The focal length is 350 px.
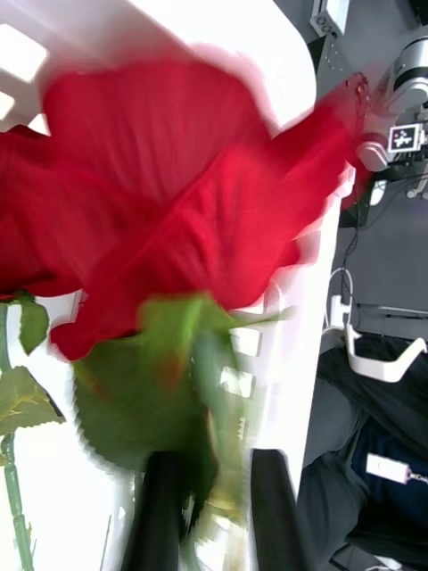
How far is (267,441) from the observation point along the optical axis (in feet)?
0.631

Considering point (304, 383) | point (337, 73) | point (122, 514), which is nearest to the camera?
point (304, 383)

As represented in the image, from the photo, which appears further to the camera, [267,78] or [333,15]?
[333,15]

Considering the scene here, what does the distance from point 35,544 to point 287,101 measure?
40.3 centimetres

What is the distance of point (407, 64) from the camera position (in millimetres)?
1155

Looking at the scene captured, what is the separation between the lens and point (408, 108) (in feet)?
4.202

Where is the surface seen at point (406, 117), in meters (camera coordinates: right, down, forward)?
(0.770, -0.663, 1.357)

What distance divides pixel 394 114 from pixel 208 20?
4.477ft

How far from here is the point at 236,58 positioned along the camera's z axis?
0.293 m

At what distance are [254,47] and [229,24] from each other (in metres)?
0.033

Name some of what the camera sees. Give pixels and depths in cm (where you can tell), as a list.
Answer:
- white tray (302, 295): 19.4 cm
- soft-petalled red flower (178, 205)

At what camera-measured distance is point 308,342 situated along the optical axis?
0.189 m

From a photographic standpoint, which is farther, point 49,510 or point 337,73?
point 337,73

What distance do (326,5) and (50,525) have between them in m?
2.148

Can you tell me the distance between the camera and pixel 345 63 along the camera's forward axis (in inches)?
64.29

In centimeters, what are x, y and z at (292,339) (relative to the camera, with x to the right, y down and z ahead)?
(4.6, 2.9, 19.3)

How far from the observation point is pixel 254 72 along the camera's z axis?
310mm

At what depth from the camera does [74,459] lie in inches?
8.24
